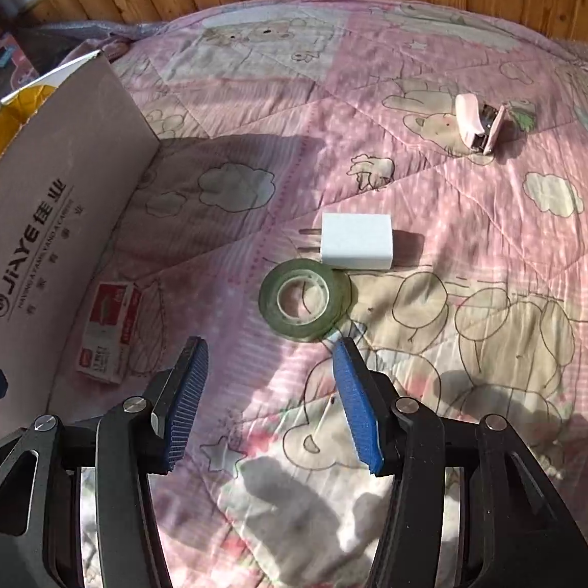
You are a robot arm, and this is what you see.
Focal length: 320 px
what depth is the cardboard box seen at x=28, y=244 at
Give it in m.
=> The cardboard box seen at x=28, y=244 sits about 0.171 m away.
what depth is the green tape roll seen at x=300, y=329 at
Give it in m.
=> The green tape roll seen at x=300, y=329 sits about 0.177 m away.
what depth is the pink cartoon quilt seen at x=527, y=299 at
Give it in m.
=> The pink cartoon quilt seen at x=527, y=299 sits about 0.148 m away.
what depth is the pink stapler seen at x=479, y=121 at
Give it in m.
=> The pink stapler seen at x=479, y=121 sits about 0.189 m away.
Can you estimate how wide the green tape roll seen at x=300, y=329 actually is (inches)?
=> Maybe 2.0 in.
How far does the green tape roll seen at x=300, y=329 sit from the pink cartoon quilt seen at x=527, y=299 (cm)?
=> They're about 14.9 cm apart.
